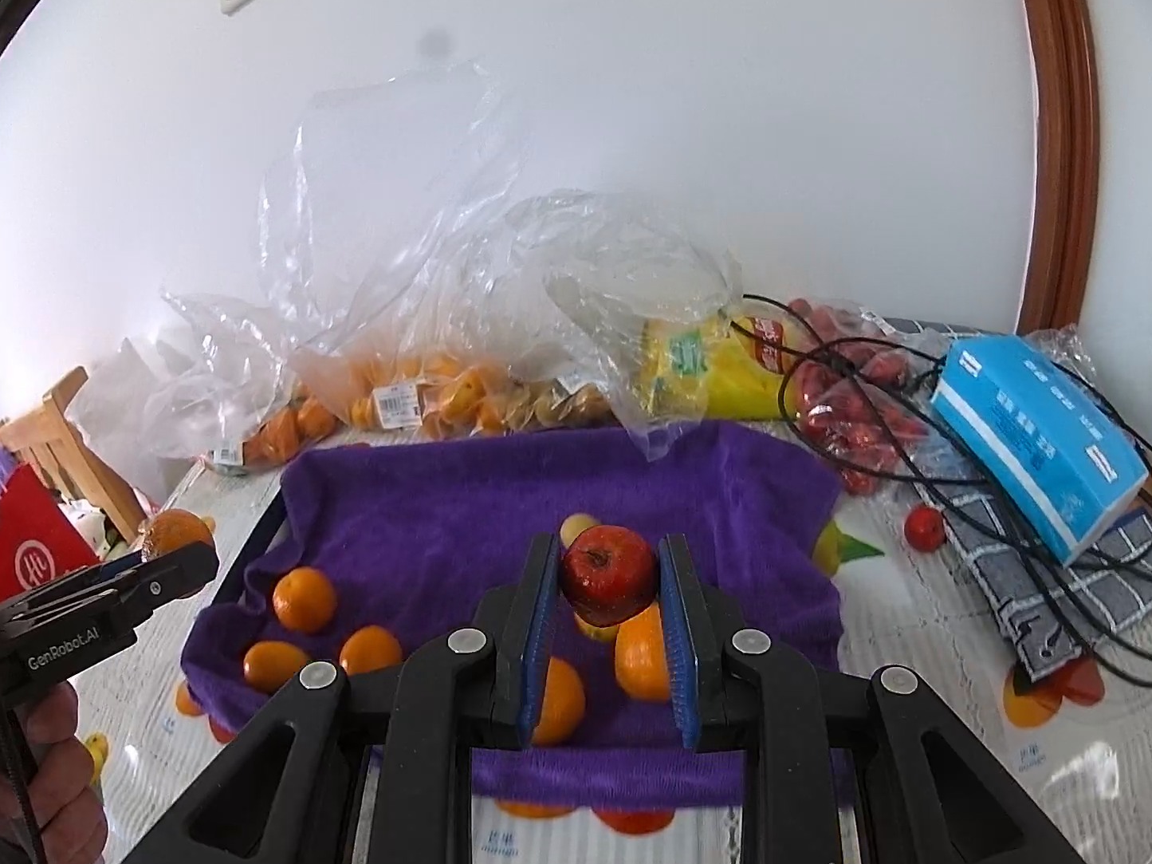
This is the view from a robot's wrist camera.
**Question:** Could you tell me the width of the small red fruit @ <610, 566>? No need to be exact.
**Answer:** 2 centimetres

**Question:** Along the viewing direction, how far away is the orange @ <566, 696>? No need to be exact.
**Answer:** 17 centimetres

**Question:** From this vantage point, how far off is the small red fruit @ <610, 566>? No need to be exact.
**Answer:** 11 centimetres

